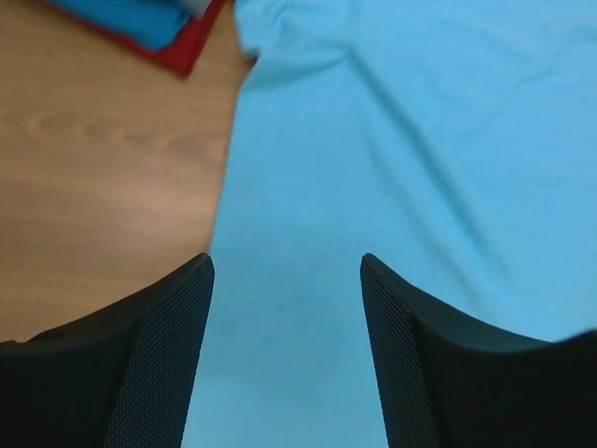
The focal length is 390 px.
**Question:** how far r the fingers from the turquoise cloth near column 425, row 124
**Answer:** 18.1 cm

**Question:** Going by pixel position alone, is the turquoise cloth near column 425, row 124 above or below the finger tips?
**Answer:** above

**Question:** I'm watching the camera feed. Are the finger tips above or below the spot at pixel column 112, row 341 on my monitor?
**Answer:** above

